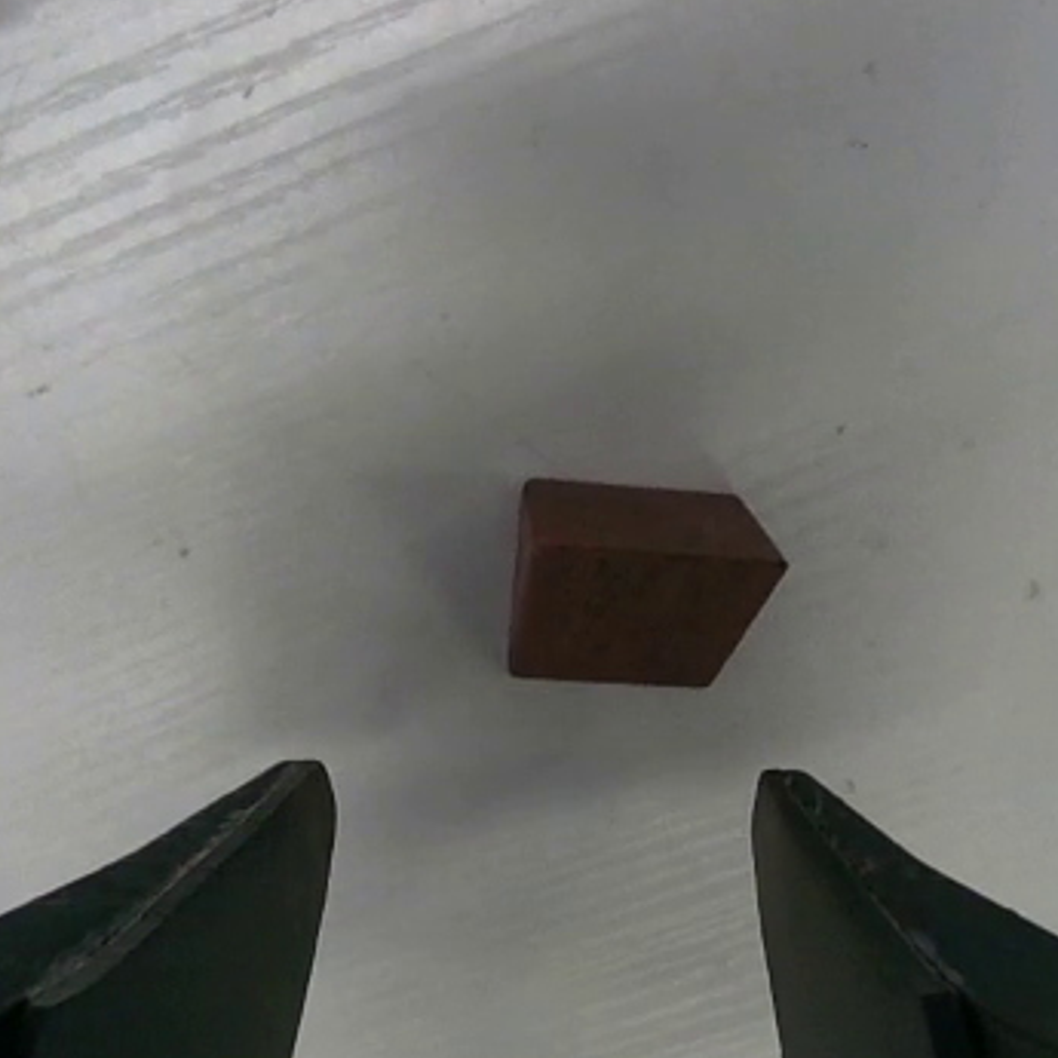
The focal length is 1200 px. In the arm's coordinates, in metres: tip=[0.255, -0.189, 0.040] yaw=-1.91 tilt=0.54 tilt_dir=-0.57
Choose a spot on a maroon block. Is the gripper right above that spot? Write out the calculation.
Maroon block: pixel (642, 584)
Where the gripper would land: (524, 713)
Gap right in the image: about 0.012 m
Gap up in the image: about 0.026 m
Image right, in the arm's axes = (cos(yaw), sin(yaw)) = (cos(-1.91), sin(-1.91)) = (-0.333, -0.943)
Image up, in the arm's axes = (-sin(yaw), cos(yaw)) = (0.943, -0.333)
Move = gap right * image right + gap up * image up = 0.012 * (-0.333, -0.943) + 0.026 * (0.943, -0.333) = (0.021, -0.020) m
New position = tip + move = (0.255, -0.189) + (0.021, -0.020) = (0.276, -0.209) m
Distance to move = sqrt(0.021^2 + (-0.020)^2) = 0.029 m
Lined up (within 0.02 m)? 0.029 >= 0.02, so no
